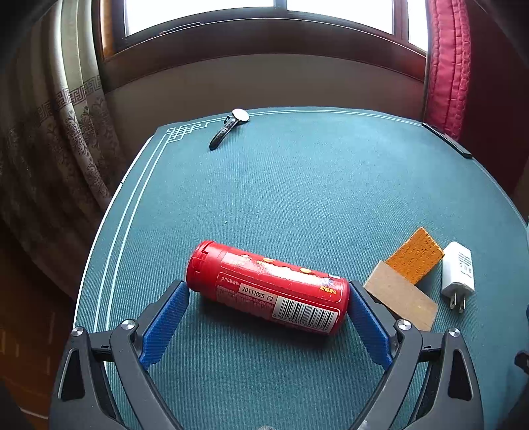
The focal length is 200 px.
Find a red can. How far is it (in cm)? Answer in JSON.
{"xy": [289, 294], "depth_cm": 9.5}
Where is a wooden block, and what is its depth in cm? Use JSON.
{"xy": [417, 256], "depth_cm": 11.4}
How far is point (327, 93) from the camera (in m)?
0.483
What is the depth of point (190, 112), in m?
0.482
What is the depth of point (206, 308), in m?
0.119
